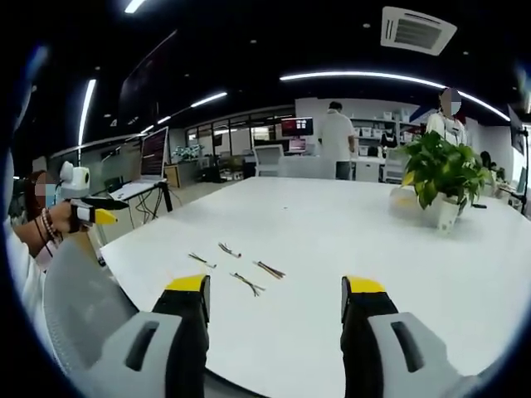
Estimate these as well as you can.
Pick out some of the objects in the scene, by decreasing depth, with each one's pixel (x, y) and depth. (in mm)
1. laptop: [297, 145], 3409 mm
2. black computer monitor: [290, 127], 3276 mm
3. gray chair: [267, 157], 2519 mm
4. gray chair: [397, 160], 2216 mm
5. gray chair: [300, 167], 1278 mm
6. laptop: [153, 149], 717 mm

